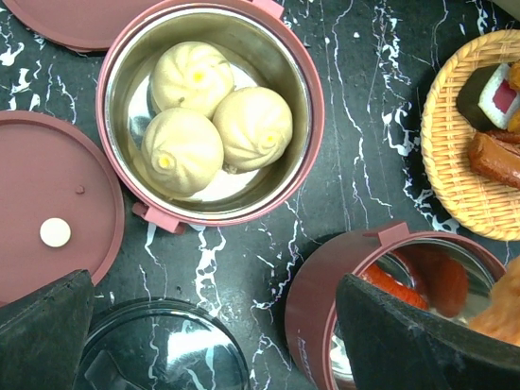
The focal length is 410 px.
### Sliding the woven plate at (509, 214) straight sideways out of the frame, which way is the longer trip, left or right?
left

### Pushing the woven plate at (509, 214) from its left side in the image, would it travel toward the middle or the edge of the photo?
the edge

